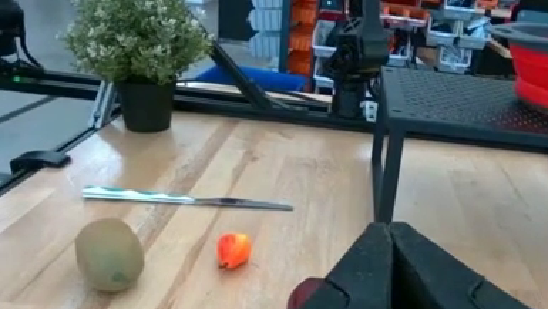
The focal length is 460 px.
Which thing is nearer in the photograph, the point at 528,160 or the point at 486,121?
the point at 486,121

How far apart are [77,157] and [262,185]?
0.242 m

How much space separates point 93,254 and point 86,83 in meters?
0.509

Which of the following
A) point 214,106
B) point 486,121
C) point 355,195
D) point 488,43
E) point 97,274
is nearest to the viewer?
point 97,274

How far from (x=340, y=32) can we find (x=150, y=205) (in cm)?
39.7

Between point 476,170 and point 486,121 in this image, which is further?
point 476,170

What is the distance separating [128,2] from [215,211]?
11.57 inches

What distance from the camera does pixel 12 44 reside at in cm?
83.6

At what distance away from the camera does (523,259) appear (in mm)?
451

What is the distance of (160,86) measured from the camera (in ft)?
2.148

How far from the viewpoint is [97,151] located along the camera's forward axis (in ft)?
2.104

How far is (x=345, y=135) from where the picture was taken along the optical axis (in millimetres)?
747

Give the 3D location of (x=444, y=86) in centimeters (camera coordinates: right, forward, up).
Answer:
(20.9, 53.9, 8.4)

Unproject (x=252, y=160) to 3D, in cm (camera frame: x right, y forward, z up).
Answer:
(-2.7, 64.3, -0.8)

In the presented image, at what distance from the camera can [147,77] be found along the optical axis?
639mm

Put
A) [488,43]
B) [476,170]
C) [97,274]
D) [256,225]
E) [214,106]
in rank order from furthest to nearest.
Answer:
[488,43] → [214,106] → [476,170] → [256,225] → [97,274]

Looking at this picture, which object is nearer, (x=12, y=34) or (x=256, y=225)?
(x=256, y=225)

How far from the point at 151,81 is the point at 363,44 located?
1.024 ft

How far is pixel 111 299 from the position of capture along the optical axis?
15.33 inches

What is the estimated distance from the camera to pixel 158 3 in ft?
2.024

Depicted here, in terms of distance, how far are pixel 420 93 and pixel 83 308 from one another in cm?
38.9

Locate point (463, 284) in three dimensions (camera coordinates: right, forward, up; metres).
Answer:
(0.030, 0.068, -0.020)

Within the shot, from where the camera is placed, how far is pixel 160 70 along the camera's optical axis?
2.050ft
